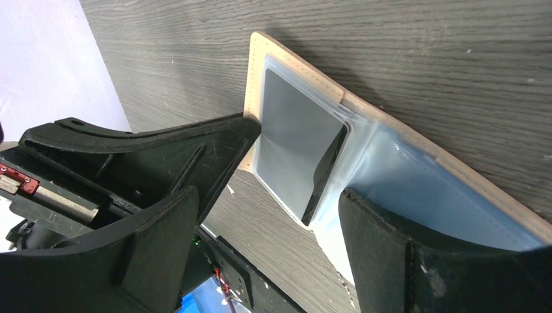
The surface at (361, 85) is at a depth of 118 mm.
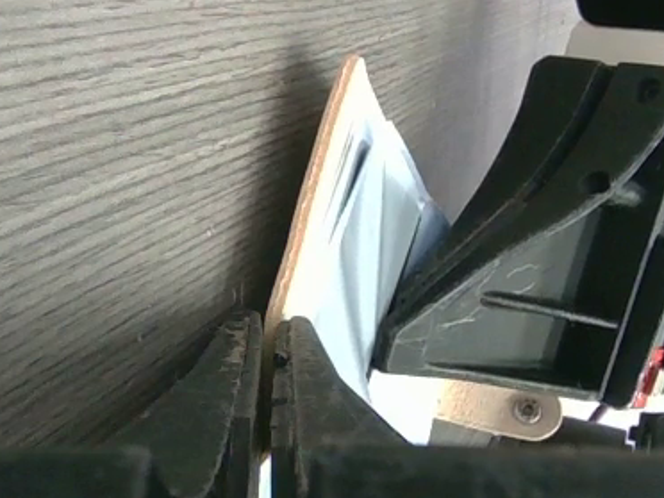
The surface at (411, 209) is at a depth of 207 mm.
